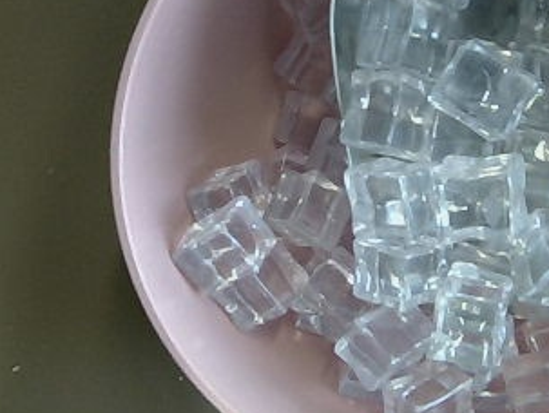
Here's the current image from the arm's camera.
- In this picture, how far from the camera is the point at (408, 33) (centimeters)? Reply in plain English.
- Measured from the camera, the point at (408, 33) is 24.8 cm away.
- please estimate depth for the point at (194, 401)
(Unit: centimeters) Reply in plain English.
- The camera's distance to the point at (194, 401) comes out to 35.4 cm.
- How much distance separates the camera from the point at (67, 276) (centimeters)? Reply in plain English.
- From where the picture was taken, the point at (67, 276) is about 35.4 cm away.
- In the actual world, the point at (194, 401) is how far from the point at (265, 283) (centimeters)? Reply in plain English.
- The direct distance between the point at (194, 401) and the point at (265, 283) works out to 9.4 cm.
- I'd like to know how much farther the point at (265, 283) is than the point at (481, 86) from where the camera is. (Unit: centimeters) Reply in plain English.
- The offset in depth of the point at (265, 283) relative to the point at (481, 86) is 3.9 cm.
